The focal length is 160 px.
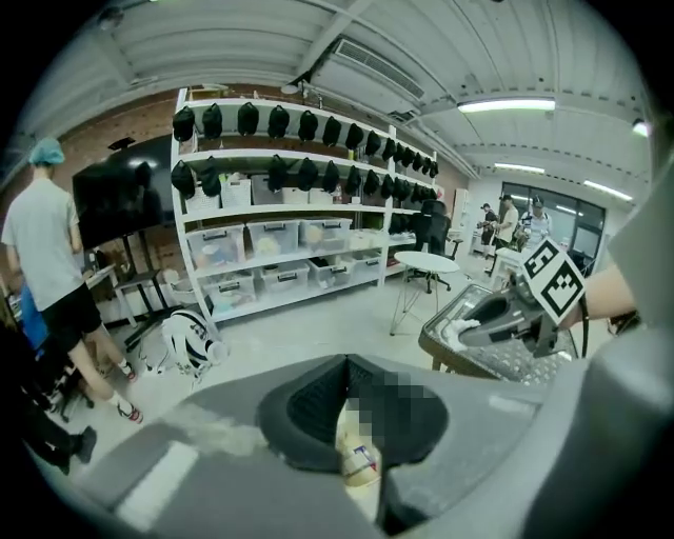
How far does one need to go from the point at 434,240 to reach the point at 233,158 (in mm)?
2205

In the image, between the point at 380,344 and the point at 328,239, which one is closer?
the point at 380,344

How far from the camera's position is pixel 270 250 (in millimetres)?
1272

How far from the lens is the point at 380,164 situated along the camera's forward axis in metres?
1.817

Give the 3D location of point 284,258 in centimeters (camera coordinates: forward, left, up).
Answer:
(133.4, 49.9, 14.2)

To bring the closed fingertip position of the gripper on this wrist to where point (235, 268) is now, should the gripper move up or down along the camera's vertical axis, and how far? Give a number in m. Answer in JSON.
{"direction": "up", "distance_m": 0.099}

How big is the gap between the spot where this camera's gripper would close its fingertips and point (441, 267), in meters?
1.111

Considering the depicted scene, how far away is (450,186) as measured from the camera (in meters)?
3.392

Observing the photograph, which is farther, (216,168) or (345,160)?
(345,160)

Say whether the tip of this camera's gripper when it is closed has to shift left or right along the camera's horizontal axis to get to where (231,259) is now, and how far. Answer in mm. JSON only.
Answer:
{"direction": "left", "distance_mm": 874}

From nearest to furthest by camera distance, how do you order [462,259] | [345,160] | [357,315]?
[345,160] < [357,315] < [462,259]

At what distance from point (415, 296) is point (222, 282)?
6.813 feet

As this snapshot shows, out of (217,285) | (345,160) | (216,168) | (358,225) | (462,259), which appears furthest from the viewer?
(462,259)

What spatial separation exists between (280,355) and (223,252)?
896 mm

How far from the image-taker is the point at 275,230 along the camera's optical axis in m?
1.189

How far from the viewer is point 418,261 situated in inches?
42.74

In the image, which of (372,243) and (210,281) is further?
(372,243)

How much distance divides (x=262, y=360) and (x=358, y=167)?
1.867 meters

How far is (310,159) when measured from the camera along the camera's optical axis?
111.1 cm

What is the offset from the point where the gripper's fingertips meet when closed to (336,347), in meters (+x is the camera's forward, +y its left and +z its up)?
(1.081, 0.052, -0.528)

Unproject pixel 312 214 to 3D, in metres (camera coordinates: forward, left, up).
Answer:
(1.815, 0.357, 0.727)

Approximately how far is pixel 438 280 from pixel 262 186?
247.5 centimetres

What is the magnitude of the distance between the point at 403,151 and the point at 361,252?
134.8cm

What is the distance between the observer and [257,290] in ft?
4.874

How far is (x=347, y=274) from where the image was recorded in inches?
65.67

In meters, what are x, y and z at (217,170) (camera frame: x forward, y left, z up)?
(0.786, 0.834, 0.703)

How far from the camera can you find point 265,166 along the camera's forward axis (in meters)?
1.257
